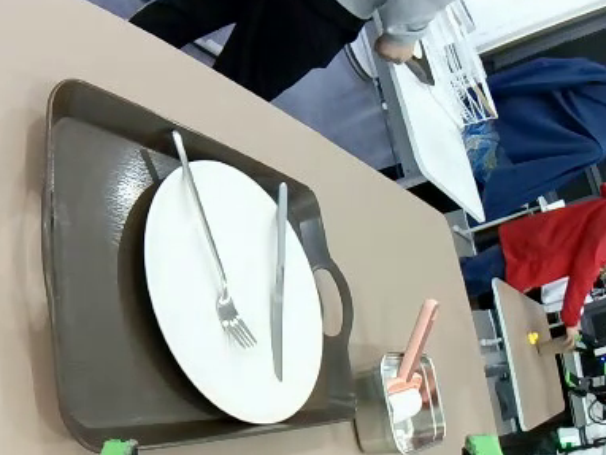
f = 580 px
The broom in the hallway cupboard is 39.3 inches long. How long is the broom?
39.3 inches

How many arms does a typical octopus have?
A typical octopus has eight arms.

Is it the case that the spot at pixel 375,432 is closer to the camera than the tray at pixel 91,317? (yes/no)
no

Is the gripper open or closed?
The gripper is open.

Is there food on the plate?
No, there isn't any.

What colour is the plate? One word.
White

